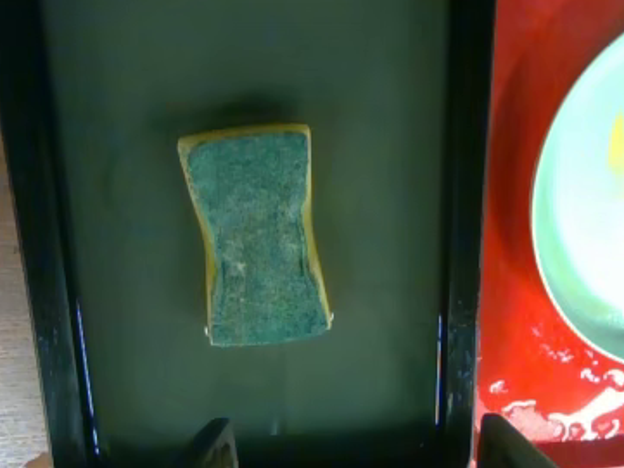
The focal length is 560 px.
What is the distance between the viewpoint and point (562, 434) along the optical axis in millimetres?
305

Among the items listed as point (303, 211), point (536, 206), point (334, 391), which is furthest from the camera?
point (334, 391)

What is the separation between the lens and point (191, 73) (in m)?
0.25

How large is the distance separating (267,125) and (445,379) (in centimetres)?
15.5

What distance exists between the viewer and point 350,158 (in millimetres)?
264

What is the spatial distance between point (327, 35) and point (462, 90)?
0.07 m

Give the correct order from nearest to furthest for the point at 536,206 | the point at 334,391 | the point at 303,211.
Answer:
the point at 303,211 → the point at 536,206 → the point at 334,391

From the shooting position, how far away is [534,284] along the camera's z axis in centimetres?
28.5

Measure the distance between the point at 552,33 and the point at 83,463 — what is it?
30.2cm

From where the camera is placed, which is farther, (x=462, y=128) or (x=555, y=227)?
(x=555, y=227)

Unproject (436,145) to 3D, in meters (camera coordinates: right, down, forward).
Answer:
(0.060, -0.042, 0.265)

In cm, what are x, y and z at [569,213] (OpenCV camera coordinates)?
(13.1, -1.1, 27.5)

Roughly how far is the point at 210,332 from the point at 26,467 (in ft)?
0.42

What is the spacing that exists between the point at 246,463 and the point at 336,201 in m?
0.14

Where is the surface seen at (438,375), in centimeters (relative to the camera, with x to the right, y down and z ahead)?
(6.7, 7.4, 28.8)

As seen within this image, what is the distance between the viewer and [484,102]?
23.8 cm

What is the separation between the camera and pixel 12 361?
0.28 meters

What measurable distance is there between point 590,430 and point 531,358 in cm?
6.3

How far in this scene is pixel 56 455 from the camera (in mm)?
253

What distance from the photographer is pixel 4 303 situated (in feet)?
0.89

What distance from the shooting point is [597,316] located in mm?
286

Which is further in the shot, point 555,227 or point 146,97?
point 555,227
